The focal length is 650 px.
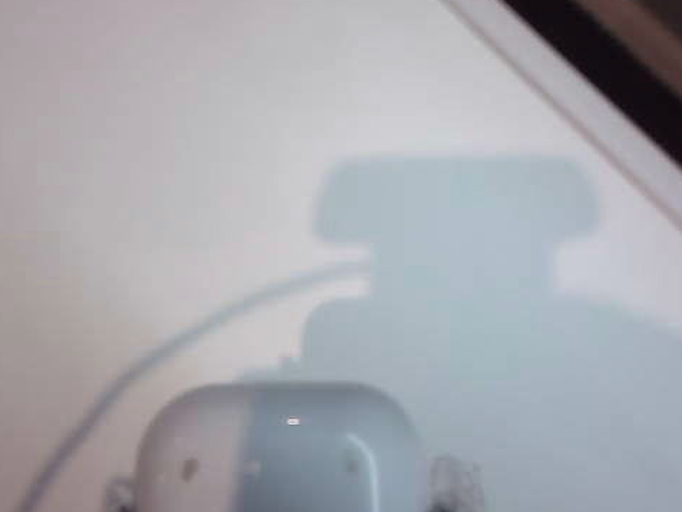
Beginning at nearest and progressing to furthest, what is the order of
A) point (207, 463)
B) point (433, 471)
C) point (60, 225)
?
point (207, 463), point (433, 471), point (60, 225)

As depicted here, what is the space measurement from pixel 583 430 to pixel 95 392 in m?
0.148

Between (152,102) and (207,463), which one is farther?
(152,102)

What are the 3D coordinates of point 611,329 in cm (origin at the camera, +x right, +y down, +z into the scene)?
(8.2, 2.2, 19.9)

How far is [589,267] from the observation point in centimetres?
20.3

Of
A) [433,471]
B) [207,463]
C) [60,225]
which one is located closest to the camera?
[207,463]

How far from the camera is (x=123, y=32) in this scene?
22.6 cm

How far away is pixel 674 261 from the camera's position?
203mm

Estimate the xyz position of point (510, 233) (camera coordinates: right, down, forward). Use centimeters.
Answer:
(5.4, -0.7, 20.7)

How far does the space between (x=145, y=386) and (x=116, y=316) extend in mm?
24

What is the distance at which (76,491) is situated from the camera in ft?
0.640

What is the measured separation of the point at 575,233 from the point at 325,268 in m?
0.080

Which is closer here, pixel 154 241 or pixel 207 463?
pixel 207 463

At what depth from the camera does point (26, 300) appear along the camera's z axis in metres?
0.208

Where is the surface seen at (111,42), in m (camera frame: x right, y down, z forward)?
(-0.079, -0.073, 0.226)

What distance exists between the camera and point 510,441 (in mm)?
193

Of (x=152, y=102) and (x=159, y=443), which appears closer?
(x=159, y=443)

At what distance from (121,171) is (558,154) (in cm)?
14.3

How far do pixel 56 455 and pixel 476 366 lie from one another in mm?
130

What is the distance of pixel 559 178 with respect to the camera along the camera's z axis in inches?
8.26

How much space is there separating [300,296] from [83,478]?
0.277ft

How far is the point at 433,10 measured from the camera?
224mm

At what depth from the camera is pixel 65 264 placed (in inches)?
8.25
